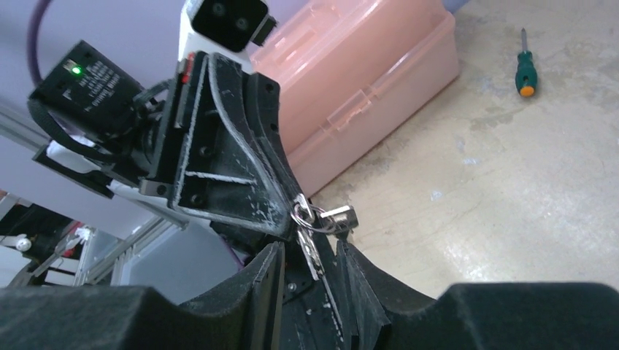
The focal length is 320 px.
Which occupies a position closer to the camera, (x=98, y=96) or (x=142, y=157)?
(x=98, y=96)

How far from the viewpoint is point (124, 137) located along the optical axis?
256 millimetres

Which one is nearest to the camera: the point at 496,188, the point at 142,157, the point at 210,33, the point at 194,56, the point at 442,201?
the point at 194,56

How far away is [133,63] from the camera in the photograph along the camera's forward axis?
0.572m

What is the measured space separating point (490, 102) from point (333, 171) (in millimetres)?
278

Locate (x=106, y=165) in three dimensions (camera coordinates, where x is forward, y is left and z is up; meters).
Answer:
(0.292, 0.194, 0.012)

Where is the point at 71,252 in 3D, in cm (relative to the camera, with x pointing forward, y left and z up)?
(128.3, 100.0, -30.1)

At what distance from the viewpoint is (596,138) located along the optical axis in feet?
1.250

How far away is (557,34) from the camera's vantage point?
490 mm

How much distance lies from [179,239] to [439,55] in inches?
27.59

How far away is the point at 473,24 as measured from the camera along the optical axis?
2.000 ft

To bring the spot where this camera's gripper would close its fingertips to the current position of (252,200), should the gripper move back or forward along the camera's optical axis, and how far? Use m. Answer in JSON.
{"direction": "forward", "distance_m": 0.018}

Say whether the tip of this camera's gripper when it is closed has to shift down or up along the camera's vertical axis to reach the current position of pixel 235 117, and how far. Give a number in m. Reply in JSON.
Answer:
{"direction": "up", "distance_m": 0.062}

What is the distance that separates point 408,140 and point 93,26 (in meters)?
0.561

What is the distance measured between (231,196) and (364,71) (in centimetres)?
36.2

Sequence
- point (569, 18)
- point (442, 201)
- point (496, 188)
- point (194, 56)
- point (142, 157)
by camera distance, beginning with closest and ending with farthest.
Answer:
1. point (194, 56)
2. point (142, 157)
3. point (496, 188)
4. point (442, 201)
5. point (569, 18)

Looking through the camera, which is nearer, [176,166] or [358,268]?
[358,268]

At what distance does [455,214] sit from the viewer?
0.433 metres

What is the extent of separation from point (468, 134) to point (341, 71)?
21.8 cm

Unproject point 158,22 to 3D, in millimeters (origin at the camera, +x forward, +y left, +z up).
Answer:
(548, 273, 273)

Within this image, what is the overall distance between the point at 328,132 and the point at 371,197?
0.427 feet

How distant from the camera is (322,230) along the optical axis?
150 mm

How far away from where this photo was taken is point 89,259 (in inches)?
44.46

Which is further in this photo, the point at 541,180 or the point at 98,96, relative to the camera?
the point at 541,180

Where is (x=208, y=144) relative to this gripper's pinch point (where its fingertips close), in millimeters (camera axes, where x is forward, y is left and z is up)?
(47, 64, 48)

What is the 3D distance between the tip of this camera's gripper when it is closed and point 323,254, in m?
0.388

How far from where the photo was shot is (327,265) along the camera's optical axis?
20.05 inches
